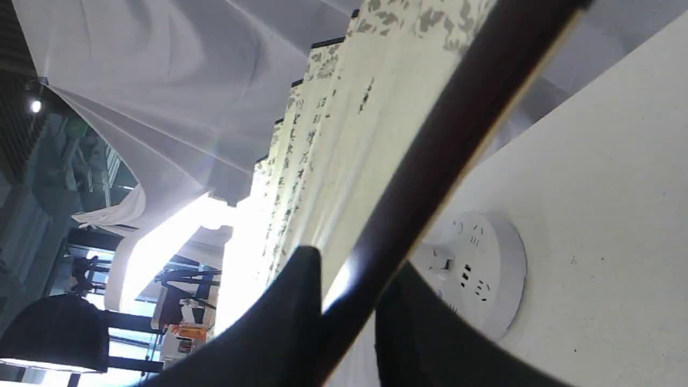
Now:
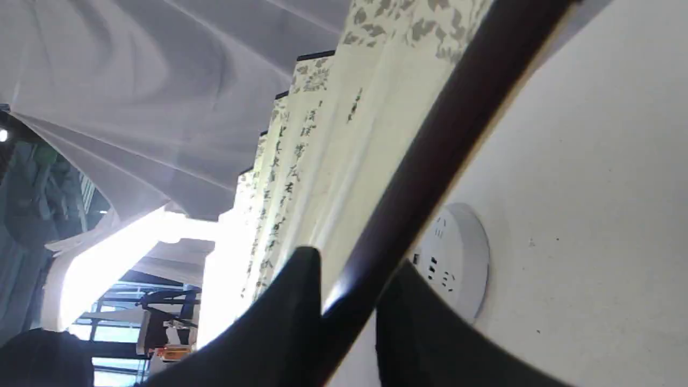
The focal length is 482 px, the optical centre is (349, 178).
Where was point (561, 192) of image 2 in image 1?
[609, 211]
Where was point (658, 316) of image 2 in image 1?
out of view
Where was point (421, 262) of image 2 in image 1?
[454, 269]
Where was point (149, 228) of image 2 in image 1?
[192, 216]
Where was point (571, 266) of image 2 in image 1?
[615, 288]
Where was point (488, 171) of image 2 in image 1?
[530, 182]
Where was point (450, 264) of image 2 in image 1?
[485, 273]
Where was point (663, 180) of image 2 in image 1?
out of view
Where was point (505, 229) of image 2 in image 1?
[545, 243]
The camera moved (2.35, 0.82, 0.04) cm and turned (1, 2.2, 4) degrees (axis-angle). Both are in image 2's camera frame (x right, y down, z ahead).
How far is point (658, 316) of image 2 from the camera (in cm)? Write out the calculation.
Match in image 1: out of view, so can't triangulate
Depth: about 32.2 cm
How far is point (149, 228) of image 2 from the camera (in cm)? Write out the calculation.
Match in image 1: (192, 216)
Lens distortion: small
Without the rotation = (192, 216) rotated by (-1, -2.2, -4) degrees = (174, 237)
Parallax in x = 174 - 149 = 25 px
Pixels from centre = 174 - 349 = -175 px
Depth = (focal length * move right - pixels from centre * move ahead) / parallax = (482 * 2.35 - (-175) * 0.04) / 25 = (1132.7 - (-7)) / 25 = 1139.7 / 25 = 45.6 cm
